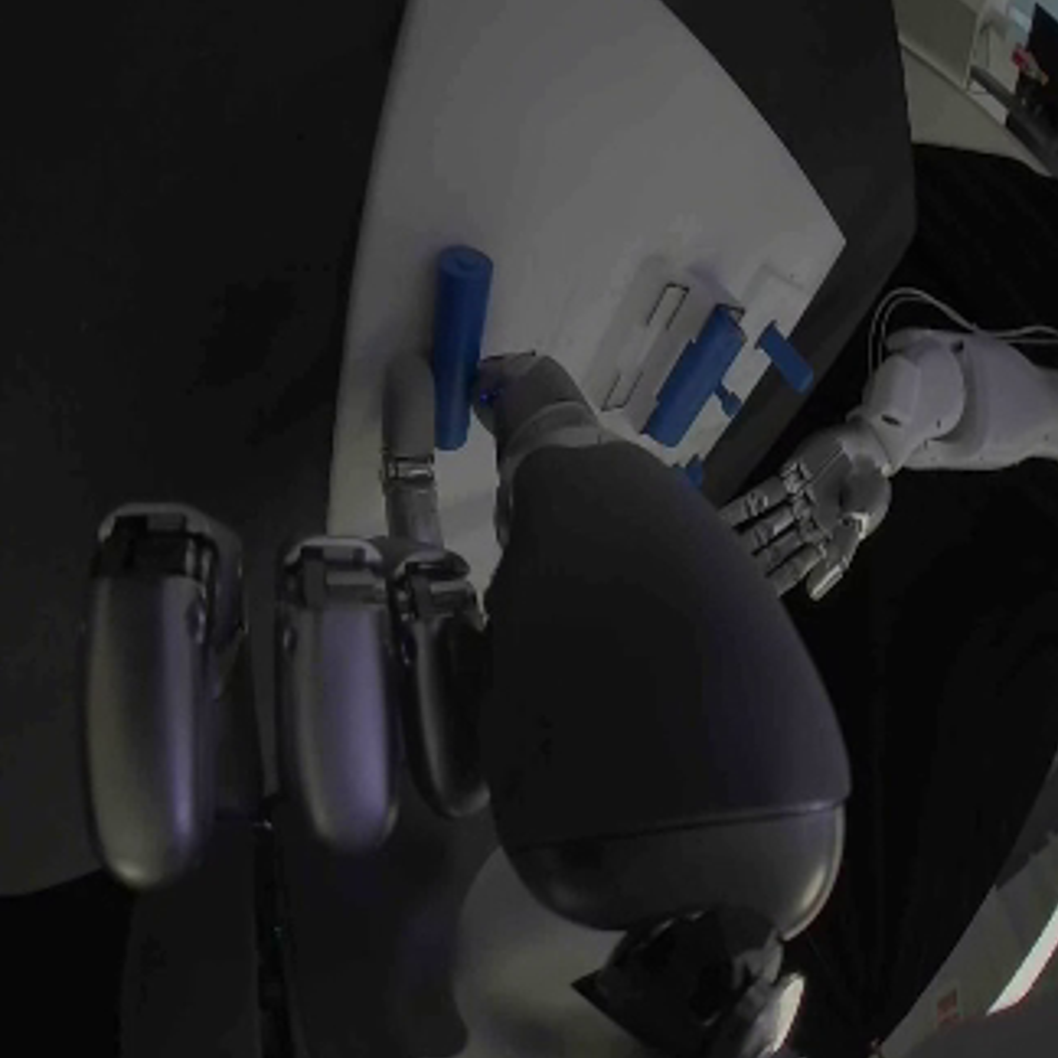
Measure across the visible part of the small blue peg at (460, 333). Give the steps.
Real size ≈ 5.3 cm
Opposite edges: (454, 449), (465, 247)
Apparent size = sqrt((465 - 454)^2 + (449 - 247)^2) = 202 px
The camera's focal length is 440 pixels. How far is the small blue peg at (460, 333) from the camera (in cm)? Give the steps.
Depth = focal length * real size / apparent size = 440 * 5.3 / 202 = 11.5 cm
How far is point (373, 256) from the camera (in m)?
0.098
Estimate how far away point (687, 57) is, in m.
0.101
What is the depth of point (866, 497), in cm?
29.7
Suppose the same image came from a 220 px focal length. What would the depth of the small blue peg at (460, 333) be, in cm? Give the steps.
Depth = focal length * real size / apparent size = 220 * 5.3 / 202 = 5.8 cm
